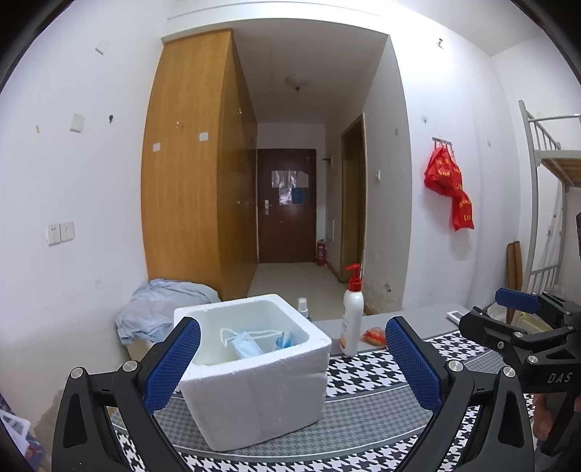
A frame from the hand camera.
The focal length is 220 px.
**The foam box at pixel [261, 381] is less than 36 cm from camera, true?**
yes

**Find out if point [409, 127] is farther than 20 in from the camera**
yes

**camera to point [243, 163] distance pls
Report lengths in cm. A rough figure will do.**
232 cm

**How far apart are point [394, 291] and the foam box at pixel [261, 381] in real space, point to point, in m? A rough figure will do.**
1.60 m

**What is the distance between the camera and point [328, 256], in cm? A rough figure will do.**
374 cm

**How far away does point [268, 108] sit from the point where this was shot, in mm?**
2898 mm

